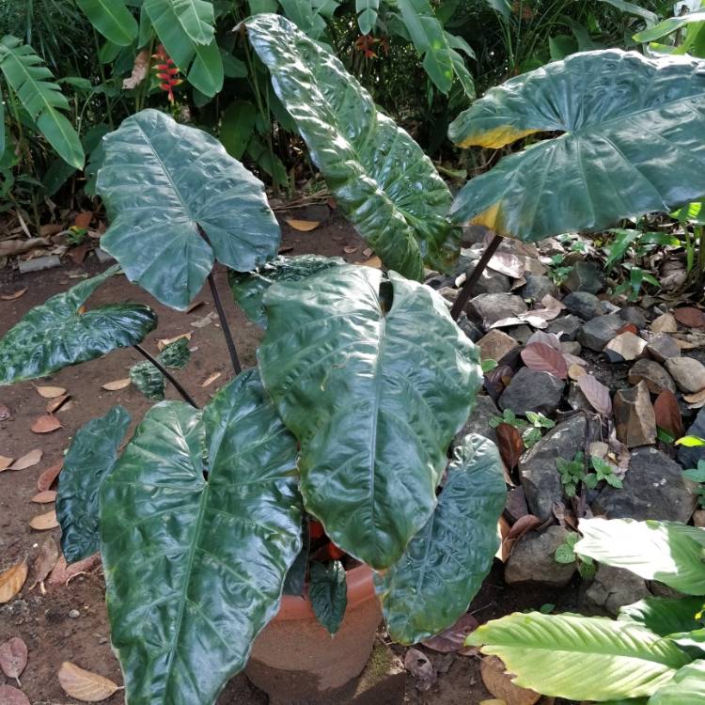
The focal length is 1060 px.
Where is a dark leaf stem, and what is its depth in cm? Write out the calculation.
Location: (167, 375)
Edges: (137, 345), (198, 407)
Size in the image = √((198 − 137)² + (407 − 345)²) = 87 px
Actual size ≈ 14.7 cm
Distance from the camera = focal length × actual size / size in the image = 1060 × 14.7 / 87 = 179.1 cm
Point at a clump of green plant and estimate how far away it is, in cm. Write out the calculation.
Location: (585, 474)
Edges: (558, 472), (620, 479)
Size in the image = √((620 − 558)² + (479 − 472)²) = 62 px
Actual size ≈ 11.7 cm
Distance from the camera = focal length × actual size / size in the image = 1060 × 11.7 / 62 = 200.0 cm
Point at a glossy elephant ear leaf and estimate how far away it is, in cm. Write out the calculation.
Location: (368, 400)
Edges: (349, 265), (388, 564)
Size in the image = √((388 − 349)² + (564 − 265)²) = 302 px
Actual size ≈ 39.1 cm
Distance from the camera = focal length × actual size / size in the image = 1060 × 39.1 / 302 = 137.2 cm
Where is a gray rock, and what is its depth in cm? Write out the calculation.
Location: (649, 491)
Edges: (592, 503), (692, 484)
Size in the image = √((692 − 592)² + (503 − 484)²) = 102 px
Actual size ≈ 18.6 cm
Distance from the camera = focal length × actual size / size in the image = 1060 × 18.6 / 102 = 193.3 cm
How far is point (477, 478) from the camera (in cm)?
159.0
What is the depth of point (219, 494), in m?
1.44
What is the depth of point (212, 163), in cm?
170.3
